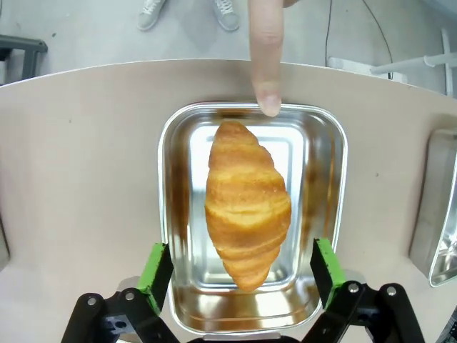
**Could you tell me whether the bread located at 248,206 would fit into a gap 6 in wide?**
yep

